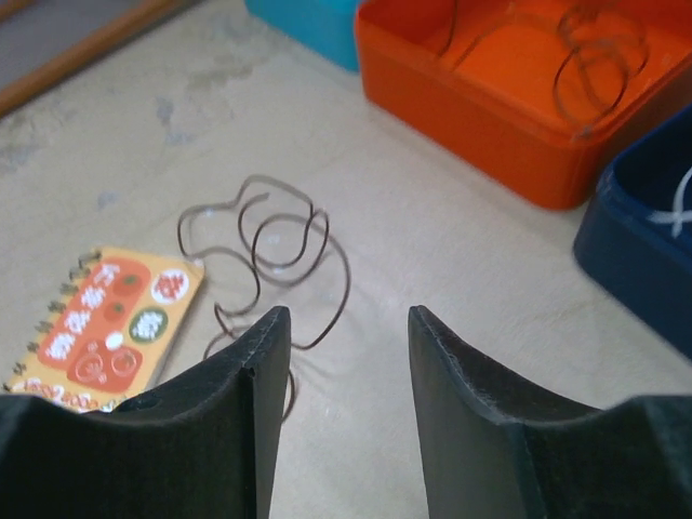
Please tell me the depth of pixel (545, 252) as seen from the camera. Answer in mm.

approx. 253mm

Camera-to-pixel (71, 269) range, in mm?

approx. 288mm

How much more remote from the camera is pixel (84, 292) than pixel (687, 307), in mm?

approx. 83mm

In this picture, how far from the camera is pixel (34, 368), in mm?

approx. 253mm

How far is pixel (154, 106) away from pixel (34, 368), in mm?

approx. 229mm

How distant is pixel (84, 292) from pixel (687, 307), in mm?

approx. 308mm

what is distance of pixel (154, 106) to the camera
Answer in mm.

approx. 388mm

Tell me how far into the scene pixel (142, 176) sits, measured from the camera. Answer in mm.

approx. 342mm

